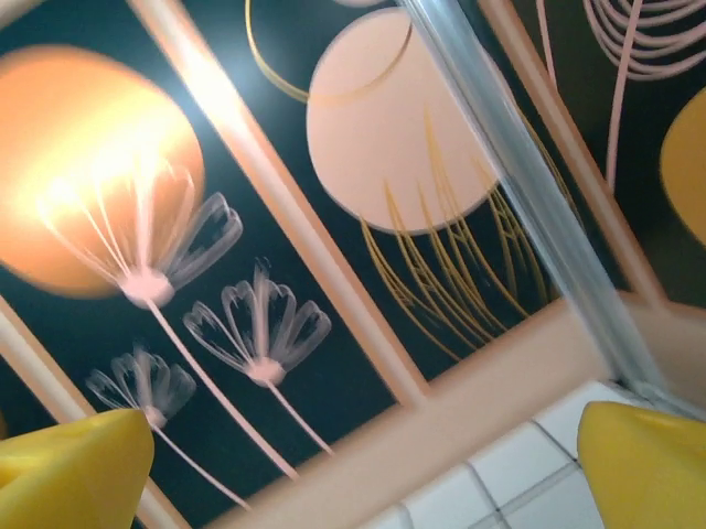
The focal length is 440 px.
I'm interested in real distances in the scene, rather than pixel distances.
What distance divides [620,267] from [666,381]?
15.7cm

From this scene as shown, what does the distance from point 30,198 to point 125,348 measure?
0.20 meters

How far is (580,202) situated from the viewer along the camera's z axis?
47.9cm

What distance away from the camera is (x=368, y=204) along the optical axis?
0.52 m

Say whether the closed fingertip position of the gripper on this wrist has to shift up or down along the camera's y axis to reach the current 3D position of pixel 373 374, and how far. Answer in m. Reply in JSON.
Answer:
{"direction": "down", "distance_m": 0.097}

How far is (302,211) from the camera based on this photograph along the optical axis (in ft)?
1.69

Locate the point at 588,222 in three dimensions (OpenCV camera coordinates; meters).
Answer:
(0.266, -0.053, 0.488)

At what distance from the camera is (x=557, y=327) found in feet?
1.84

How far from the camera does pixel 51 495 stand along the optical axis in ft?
0.21

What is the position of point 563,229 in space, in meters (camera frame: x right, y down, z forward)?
(0.252, -0.047, 0.519)

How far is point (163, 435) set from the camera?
530 mm

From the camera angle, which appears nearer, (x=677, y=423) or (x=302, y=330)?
(x=677, y=423)

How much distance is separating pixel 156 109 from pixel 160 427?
1.223ft

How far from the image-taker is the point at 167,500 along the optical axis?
0.54m

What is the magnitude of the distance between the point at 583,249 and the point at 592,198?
0.08 meters

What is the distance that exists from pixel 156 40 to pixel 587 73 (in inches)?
16.99

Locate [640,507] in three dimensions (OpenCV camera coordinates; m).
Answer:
(0.049, 0.041, 0.074)

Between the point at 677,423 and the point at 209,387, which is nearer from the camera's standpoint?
the point at 677,423

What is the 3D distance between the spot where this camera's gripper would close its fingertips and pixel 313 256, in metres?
0.44

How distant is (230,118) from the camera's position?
48.6cm

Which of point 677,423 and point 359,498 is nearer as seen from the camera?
point 677,423

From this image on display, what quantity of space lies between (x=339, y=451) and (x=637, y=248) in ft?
1.35

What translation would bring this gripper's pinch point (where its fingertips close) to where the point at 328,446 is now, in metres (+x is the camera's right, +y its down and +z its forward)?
(-0.033, 0.191, 0.459)

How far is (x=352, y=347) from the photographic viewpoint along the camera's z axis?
541 mm

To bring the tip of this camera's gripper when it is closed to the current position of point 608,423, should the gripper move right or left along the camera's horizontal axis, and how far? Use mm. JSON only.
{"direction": "right", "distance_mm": 47}
